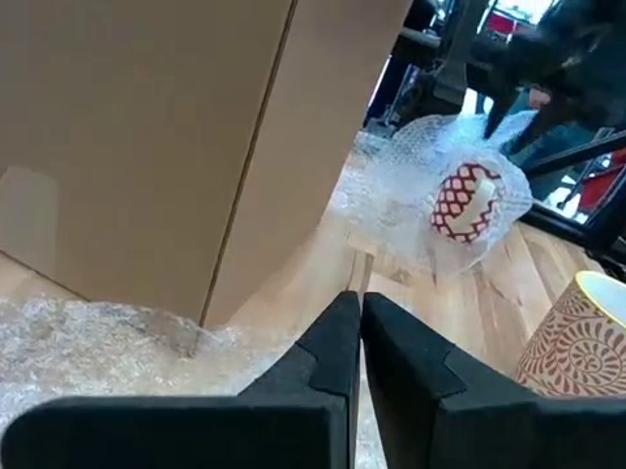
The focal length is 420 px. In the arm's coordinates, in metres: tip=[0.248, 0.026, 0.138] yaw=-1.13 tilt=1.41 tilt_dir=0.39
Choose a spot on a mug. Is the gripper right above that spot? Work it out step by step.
Mug: pixel (609, 345)
Where the gripper would land: below the picture
Offset right in the picture ~ 0.207 m
Offset up in the picture ~ 0.117 m
Picture right, in the arm's axes = (cos(yaw), sin(yaw)) = (cos(-1.13), sin(-1.13)) = (0.427, -0.904)
Picture up, in the arm's axes = (-sin(yaw), cos(yaw)) = (0.904, 0.427)
Move = offset right * picture right + offset up * picture up = 0.207 * (0.427, -0.904) + 0.117 * (0.904, 0.427) = (0.194, -0.137) m
Goal = tip + move = (0.248, 0.026) + (0.194, -0.137) = (0.442, -0.111) m
Length of the move = sqrt(0.194**2 + (-0.137)**2) = 0.237 m
Lined up (within 0.02 m)? 0.237 >= 0.02, so no
